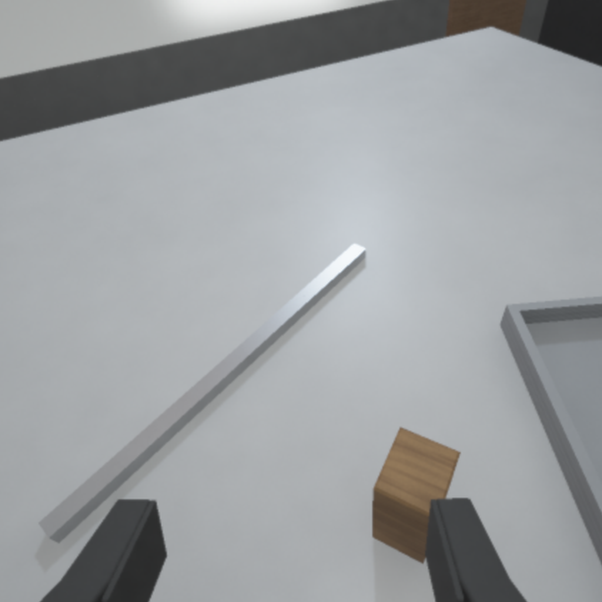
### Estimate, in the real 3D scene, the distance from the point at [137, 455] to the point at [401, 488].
11.8 centimeters

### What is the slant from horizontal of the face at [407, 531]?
90°

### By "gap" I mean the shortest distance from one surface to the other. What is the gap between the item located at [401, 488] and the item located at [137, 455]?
9.1 centimeters

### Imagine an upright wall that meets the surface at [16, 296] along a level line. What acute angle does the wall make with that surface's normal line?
0°

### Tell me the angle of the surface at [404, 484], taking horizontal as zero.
0°

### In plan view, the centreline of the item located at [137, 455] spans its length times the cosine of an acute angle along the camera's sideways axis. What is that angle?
48°

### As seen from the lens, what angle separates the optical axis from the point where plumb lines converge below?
44°

